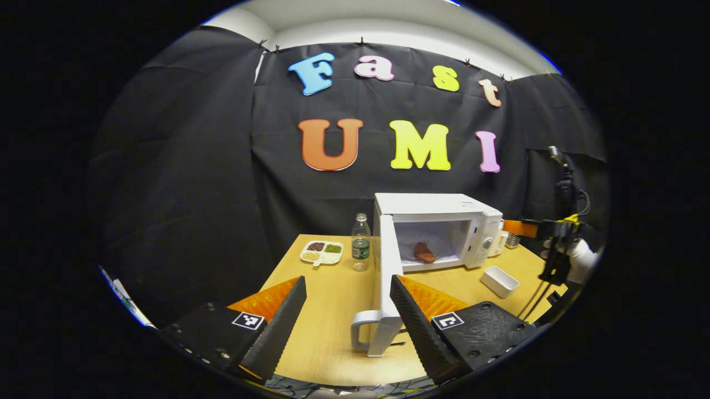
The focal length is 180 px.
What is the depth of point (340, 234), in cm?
84.3
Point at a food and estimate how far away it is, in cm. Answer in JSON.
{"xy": [422, 254], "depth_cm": 53.4}
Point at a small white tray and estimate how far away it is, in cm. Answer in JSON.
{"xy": [319, 258], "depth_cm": 57.7}
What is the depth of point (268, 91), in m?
0.671
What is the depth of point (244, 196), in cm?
69.7
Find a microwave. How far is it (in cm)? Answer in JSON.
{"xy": [435, 218], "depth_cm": 43.4}
